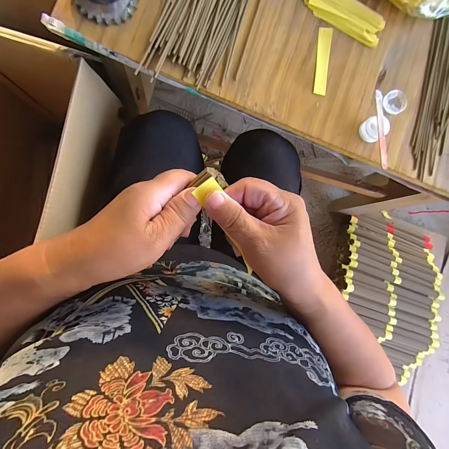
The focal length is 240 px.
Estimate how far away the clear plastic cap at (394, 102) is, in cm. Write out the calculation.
Opposite edges: (394, 89), (394, 115)
Real size ≈ 4.3 cm
Apparent size = 115 - 89 = 26 px
Distance from the camera = focal length · real size / apparent size = 240 · 4.3 / 26 = 39.7 cm
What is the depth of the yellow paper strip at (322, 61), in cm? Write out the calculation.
Opposite edges: (326, 27), (318, 95)
Real size ≈ 11.2 cm
Apparent size = √((326 - 318)² + (95 - 27)²) = 68 px
Distance from the camera = focal length · real size / apparent size = 240 · 11.2 / 68 = 39.5 cm
